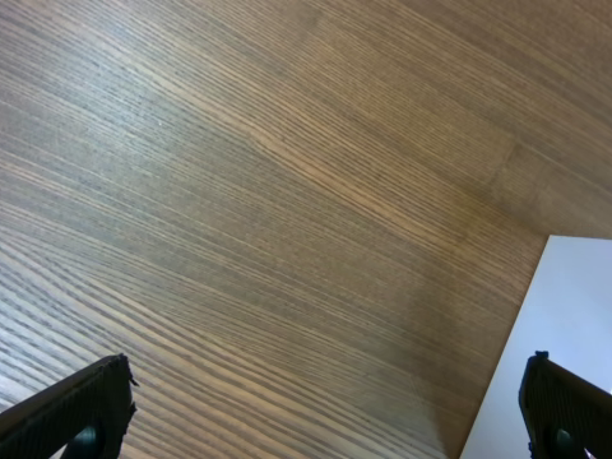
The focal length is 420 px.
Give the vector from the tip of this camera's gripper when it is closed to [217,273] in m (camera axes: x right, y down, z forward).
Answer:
(-0.061, -0.006, 0.174)

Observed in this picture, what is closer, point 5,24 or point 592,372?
point 592,372

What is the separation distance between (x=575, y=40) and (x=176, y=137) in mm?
294

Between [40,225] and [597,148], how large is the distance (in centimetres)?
38.6

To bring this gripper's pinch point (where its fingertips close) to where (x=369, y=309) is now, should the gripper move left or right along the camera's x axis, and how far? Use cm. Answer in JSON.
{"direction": "right", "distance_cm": 3.9}

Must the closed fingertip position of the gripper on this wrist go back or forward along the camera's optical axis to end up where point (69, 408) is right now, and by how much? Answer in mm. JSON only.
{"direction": "back", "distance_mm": 19}

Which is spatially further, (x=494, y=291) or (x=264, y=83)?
(x=494, y=291)

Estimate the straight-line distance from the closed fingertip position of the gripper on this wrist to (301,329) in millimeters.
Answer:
185

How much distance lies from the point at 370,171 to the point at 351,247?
5.3cm

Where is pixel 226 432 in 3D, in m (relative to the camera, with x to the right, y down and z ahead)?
(-0.052, 0.134, 0.274)

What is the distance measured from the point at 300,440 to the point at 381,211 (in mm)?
165

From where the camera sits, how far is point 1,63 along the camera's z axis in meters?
0.25

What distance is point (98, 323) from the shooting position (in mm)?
262

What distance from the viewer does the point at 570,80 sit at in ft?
0.96

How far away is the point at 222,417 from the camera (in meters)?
0.27

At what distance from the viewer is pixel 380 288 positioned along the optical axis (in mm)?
282

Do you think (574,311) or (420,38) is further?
(420,38)

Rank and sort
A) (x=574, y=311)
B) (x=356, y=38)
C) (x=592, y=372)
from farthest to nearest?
(x=356, y=38)
(x=574, y=311)
(x=592, y=372)

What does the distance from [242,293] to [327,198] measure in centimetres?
8.3

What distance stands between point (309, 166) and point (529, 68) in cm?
17.7

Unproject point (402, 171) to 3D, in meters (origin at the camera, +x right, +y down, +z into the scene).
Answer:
(0.066, -0.040, 0.281)

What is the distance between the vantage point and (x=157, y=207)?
0.26 m

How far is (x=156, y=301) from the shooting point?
26.6 centimetres

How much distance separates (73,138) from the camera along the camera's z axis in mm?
257

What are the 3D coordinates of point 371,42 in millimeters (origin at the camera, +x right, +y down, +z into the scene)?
(45, -126, 276)

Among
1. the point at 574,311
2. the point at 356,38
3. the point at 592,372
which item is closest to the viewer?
the point at 592,372

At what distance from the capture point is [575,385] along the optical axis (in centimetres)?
7.4
